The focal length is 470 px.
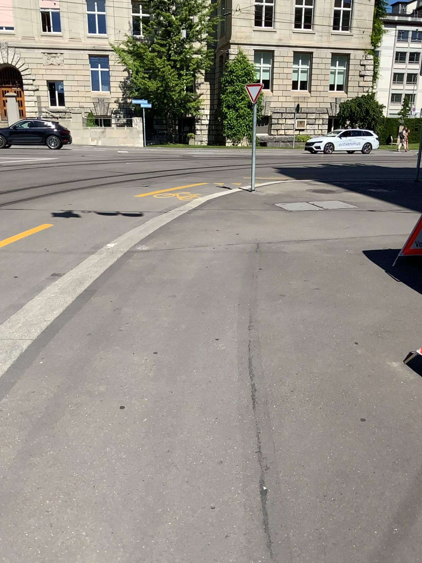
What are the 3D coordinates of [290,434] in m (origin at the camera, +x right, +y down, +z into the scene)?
(0.38, 0.74, 2.27)

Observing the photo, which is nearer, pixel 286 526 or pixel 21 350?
pixel 286 526

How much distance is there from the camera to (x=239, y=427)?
2322 mm

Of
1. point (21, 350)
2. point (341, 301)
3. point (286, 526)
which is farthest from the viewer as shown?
point (341, 301)

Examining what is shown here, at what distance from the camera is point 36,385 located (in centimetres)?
271

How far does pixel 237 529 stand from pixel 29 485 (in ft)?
2.94

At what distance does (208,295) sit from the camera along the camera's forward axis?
13.2 ft

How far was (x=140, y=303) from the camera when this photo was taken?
3.85 meters

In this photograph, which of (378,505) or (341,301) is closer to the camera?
(378,505)

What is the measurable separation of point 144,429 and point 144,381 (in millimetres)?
457

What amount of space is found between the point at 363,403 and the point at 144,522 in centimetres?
132

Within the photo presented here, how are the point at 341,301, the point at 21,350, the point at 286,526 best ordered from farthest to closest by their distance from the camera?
the point at 341,301 > the point at 21,350 > the point at 286,526

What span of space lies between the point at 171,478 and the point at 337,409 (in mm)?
965

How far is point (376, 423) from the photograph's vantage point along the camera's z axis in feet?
7.69

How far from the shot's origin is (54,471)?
6.70 feet

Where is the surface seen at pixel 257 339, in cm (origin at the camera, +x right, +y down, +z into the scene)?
(32, 40, 325)

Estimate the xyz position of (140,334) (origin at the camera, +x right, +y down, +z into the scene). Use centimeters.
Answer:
(-50, 38, 332)

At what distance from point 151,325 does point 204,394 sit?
0.99 m

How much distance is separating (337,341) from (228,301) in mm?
1008

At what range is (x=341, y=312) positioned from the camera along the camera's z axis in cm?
367

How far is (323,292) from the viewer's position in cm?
406

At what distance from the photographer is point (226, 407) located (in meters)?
2.48
